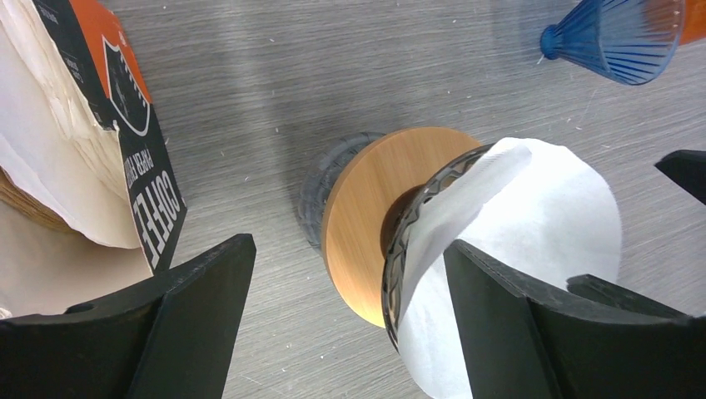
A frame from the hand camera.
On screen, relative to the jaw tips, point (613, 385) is lower.
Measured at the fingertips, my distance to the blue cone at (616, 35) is 318 mm.
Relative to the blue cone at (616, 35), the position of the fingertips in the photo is lower.
